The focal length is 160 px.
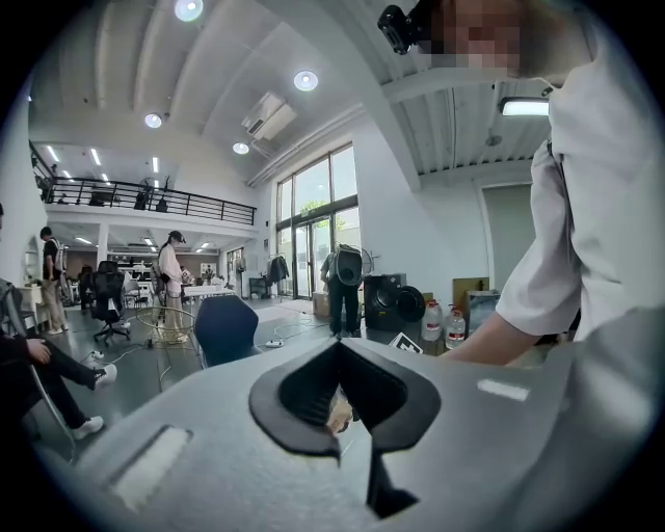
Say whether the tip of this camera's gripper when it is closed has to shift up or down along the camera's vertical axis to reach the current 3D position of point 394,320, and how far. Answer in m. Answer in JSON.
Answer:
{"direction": "down", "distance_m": 0.858}

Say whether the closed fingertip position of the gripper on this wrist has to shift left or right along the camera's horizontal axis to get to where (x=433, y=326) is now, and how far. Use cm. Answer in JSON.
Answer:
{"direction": "right", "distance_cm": 137.4}

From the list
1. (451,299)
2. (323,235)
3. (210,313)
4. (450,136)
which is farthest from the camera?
(323,235)

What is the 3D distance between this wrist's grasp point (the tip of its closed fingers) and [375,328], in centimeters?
260.4

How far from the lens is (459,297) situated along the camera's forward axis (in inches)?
84.87

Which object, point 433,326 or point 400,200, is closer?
point 433,326

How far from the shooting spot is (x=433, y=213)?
8.164ft

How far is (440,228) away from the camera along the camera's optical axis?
2.435 m

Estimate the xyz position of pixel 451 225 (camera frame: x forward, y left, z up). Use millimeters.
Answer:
(2313, -2032, 595)

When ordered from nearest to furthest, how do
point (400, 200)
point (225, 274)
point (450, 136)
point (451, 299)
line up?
point (450, 136) < point (451, 299) < point (400, 200) < point (225, 274)

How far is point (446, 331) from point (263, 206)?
672.6 centimetres

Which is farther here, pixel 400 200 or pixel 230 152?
pixel 230 152

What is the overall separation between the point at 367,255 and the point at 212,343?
2.929m

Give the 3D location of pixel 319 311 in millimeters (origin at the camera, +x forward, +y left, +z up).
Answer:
(3268, 321, -1103)

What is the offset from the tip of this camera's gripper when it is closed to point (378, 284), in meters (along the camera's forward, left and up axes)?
(2.270, -0.687, -0.323)

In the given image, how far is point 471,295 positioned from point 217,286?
345.0 centimetres

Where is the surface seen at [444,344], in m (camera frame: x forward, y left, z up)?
(1.726, -1.501, -1.155)

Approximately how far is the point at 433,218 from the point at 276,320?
3.554 meters

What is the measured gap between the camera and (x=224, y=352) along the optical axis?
82.9 cm

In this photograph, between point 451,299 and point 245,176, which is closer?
point 451,299

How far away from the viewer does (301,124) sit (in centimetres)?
388.7

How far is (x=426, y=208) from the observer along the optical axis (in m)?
2.562

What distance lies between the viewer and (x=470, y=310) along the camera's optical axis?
5.612 ft

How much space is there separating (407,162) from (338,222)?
8.119 feet

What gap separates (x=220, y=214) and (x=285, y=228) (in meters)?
2.614

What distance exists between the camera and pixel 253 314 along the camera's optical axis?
1.056 m

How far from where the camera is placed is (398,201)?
9.441 ft
